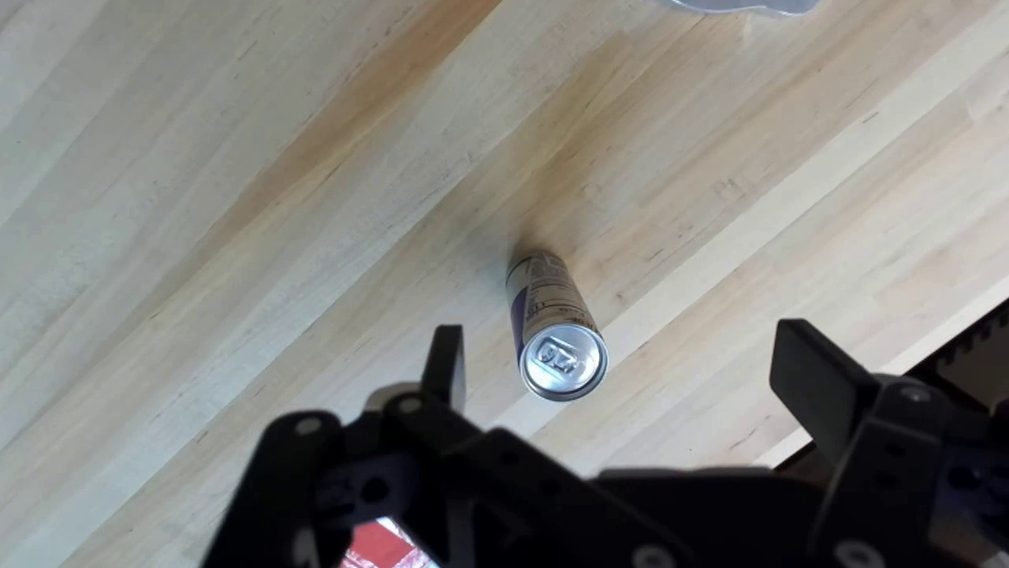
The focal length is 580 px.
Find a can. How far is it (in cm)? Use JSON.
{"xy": [559, 331], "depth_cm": 32.6}
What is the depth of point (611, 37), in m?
0.398
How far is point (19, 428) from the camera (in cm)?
47.1
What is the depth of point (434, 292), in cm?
45.4
